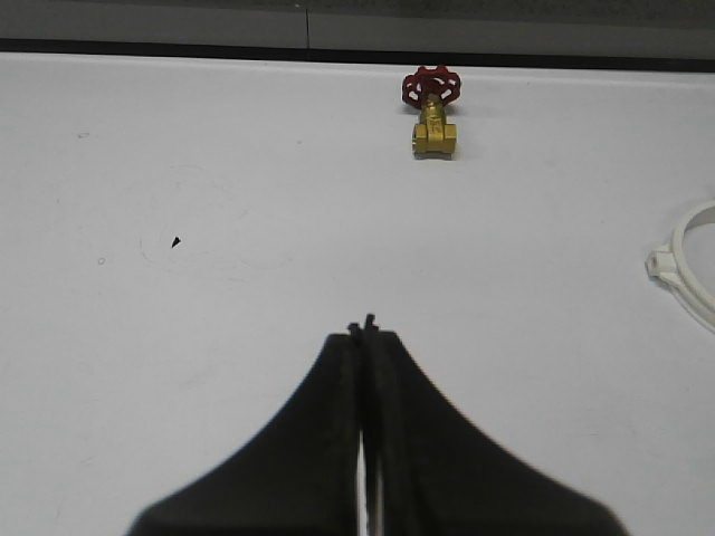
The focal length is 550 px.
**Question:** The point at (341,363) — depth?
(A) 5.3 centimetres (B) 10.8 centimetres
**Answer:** B

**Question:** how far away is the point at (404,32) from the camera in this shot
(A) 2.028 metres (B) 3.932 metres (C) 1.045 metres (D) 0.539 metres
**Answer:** D

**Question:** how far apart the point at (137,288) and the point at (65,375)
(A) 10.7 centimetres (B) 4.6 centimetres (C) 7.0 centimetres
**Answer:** C

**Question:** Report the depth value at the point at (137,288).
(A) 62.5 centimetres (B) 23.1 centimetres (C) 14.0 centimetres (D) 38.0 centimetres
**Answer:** D

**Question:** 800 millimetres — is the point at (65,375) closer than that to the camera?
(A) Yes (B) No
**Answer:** A

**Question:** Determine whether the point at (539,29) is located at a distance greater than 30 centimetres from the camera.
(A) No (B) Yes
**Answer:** B

